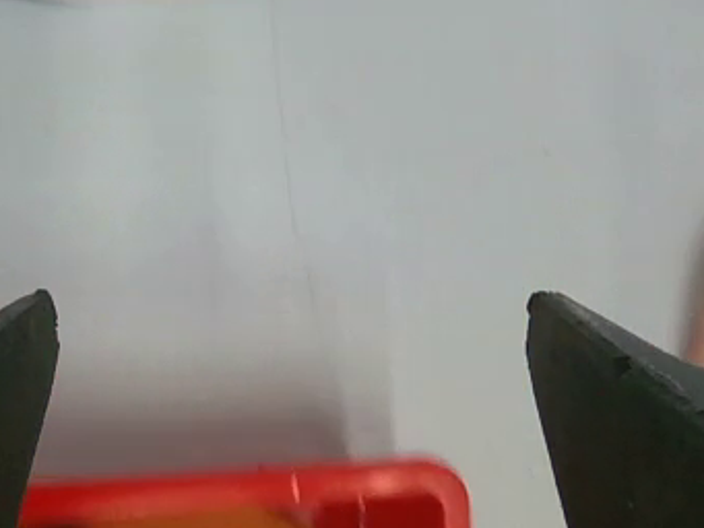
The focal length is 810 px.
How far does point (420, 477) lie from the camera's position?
337mm

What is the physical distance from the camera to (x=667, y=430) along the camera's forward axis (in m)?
0.097

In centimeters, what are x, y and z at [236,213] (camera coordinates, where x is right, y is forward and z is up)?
(-5.7, 39.5, 2.5)

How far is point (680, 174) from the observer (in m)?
0.498

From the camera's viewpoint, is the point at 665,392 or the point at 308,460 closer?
the point at 665,392

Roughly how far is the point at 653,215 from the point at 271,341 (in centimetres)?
24.5

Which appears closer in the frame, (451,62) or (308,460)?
(308,460)

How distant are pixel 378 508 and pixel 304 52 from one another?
229 mm

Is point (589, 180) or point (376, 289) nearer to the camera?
point (376, 289)

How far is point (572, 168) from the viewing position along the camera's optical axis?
0.471 metres

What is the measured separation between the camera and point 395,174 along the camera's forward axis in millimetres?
429

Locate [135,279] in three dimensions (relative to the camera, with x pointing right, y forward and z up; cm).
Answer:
(-10.2, 37.3, -0.7)

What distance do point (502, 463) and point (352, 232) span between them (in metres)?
0.146

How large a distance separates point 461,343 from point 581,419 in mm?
309

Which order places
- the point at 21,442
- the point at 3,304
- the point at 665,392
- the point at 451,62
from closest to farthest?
1. the point at 665,392
2. the point at 21,442
3. the point at 3,304
4. the point at 451,62

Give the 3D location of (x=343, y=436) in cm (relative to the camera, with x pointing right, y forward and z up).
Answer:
(-0.5, 40.4, -8.5)

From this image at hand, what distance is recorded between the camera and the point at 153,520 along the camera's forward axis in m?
0.329

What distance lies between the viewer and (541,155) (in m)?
0.464

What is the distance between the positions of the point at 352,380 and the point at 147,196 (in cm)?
13.6

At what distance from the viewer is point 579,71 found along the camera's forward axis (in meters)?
0.479

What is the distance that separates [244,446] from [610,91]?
296 mm

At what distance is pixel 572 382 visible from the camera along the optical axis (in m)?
0.129

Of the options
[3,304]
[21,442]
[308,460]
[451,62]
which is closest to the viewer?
[21,442]
